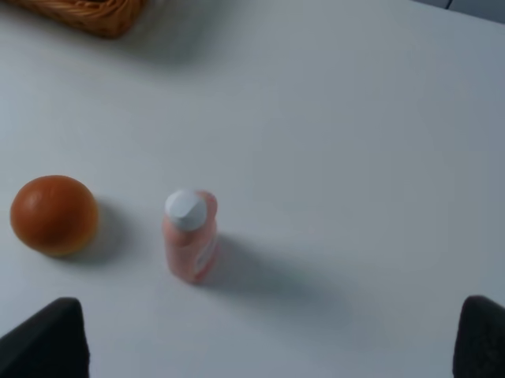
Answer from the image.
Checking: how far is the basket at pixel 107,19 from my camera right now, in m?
about 0.463 m
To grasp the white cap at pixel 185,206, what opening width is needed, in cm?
about 2.6 cm
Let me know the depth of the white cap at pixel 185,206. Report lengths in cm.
about 30.4 cm
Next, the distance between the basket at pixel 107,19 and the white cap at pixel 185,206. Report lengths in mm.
about 256 mm
